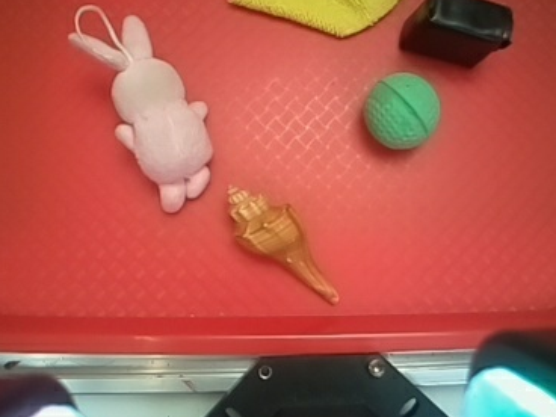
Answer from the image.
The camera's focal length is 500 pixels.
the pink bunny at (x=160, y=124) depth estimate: 25.4 cm
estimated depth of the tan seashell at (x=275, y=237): 26.4 cm
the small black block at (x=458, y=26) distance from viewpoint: 25.9 cm
